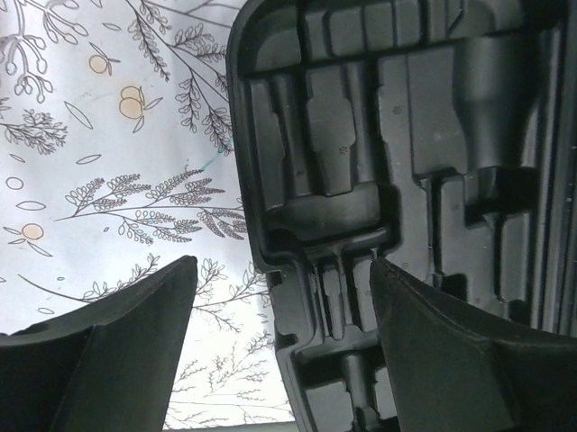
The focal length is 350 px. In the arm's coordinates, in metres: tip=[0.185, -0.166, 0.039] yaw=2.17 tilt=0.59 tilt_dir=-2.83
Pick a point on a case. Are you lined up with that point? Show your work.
Case: at (403, 128)
Where the gripper would land: (281, 264)
Offset right in the picture ≈ 0.053 m
Offset up in the picture ≈ 0.056 m
Picture right, in the arm's axes = (cos(yaw), sin(yaw)) = (cos(2.17), sin(2.17)) = (-0.564, 0.826)
Picture up, in the arm's axes = (-sin(yaw), cos(yaw)) = (-0.826, -0.564)
Move = offset right × picture right + offset up × picture up = 0.053 × (-0.564, 0.826) + 0.056 × (-0.826, -0.564) = (-0.076, 0.012) m
Goal = tip + move = (0.185, -0.166) + (-0.076, 0.012) = (0.109, -0.154) m
Length of the move = √((-0.076)² + 0.012²) = 0.077 m
Lined up (within 0.02 m)? 0.077 ≥ 0.02, so no
